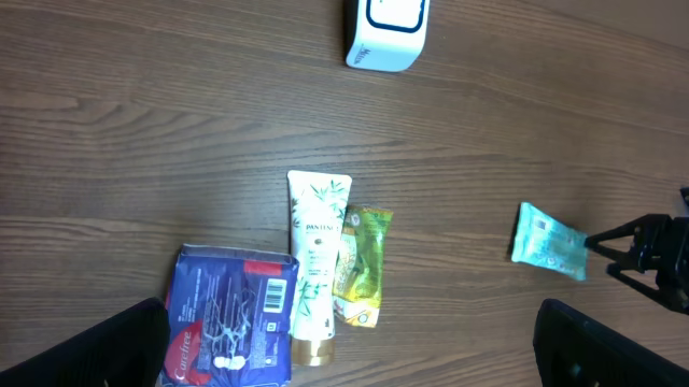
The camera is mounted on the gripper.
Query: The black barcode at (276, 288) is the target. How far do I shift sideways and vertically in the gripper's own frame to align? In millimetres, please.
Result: Left: 70 millimetres / down: 166 millimetres.
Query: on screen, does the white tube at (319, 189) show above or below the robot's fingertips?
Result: Above.
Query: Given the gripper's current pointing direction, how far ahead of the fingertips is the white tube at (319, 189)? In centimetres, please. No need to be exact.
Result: 30 centimetres.
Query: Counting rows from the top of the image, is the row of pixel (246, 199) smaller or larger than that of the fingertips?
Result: Smaller.
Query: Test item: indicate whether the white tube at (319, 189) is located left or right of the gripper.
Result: Left.
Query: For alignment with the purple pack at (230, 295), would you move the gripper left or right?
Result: Left.
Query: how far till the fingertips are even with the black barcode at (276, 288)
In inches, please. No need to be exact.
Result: 8 inches.
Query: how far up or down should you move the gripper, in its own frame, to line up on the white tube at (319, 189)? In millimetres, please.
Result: Down: 103 millimetres.
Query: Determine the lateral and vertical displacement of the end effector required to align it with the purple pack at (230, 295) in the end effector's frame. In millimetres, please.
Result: Left: 111 millimetres / down: 162 millimetres.
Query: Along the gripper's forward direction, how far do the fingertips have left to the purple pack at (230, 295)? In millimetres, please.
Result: 187 millimetres.
